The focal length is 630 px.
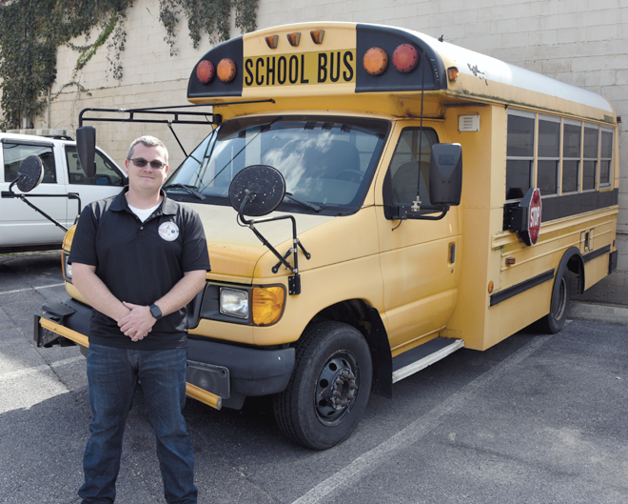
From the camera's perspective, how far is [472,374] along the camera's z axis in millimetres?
5496

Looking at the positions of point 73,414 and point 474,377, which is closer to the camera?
point 73,414

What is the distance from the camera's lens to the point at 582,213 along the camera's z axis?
6.87 m

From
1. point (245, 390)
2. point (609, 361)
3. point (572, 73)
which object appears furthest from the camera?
point (572, 73)

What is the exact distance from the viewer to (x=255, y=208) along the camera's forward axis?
124 inches

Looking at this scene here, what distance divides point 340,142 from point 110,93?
1253 cm

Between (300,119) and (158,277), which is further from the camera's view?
(300,119)

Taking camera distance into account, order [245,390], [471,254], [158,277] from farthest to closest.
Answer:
[471,254] > [245,390] > [158,277]

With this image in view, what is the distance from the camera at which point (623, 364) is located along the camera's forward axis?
19.2 ft

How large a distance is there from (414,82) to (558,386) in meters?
2.81

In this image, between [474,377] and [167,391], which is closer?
[167,391]

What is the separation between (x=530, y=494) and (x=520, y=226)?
2.35m

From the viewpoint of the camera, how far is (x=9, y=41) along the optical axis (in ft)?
57.5

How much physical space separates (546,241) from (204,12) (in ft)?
31.5

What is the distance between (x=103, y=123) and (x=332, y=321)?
13.4 metres

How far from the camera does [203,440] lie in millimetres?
4023

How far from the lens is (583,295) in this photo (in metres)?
8.96

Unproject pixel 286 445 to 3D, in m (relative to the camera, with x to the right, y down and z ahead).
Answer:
(-0.17, 1.22, 3.98)

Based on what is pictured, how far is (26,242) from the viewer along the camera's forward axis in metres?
9.18

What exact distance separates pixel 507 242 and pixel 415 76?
5.56ft

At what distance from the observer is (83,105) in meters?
16.2

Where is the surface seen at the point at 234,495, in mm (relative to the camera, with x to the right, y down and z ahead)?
(-422, 1293, 3352)

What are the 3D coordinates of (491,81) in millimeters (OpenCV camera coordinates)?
(1321, -1268, 4699)
